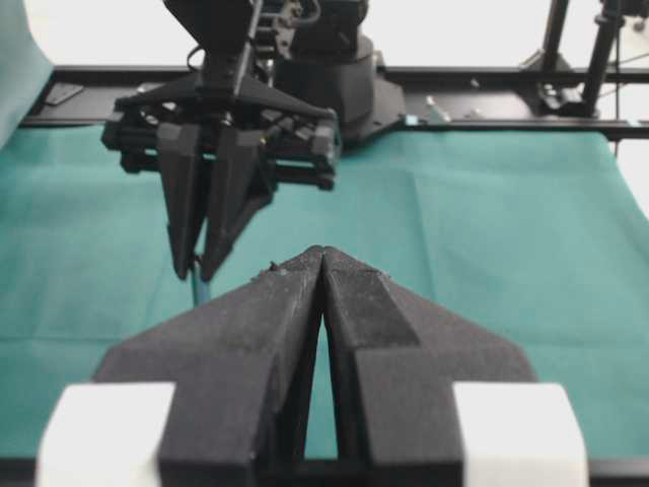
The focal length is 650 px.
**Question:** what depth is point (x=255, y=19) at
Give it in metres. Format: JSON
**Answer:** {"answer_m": 0.342}

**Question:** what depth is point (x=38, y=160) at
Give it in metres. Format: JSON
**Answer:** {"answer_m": 0.652}

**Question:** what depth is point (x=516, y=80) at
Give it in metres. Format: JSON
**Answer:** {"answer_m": 0.814}

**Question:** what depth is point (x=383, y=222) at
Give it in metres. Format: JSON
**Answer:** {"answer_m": 0.576}

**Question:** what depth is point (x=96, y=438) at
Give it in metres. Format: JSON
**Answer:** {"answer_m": 0.052}

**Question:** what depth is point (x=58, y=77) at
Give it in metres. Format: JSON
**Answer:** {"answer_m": 0.799}

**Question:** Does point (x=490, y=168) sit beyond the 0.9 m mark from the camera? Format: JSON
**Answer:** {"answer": false}

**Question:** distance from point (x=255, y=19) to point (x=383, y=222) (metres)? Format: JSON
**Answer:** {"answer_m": 0.272}

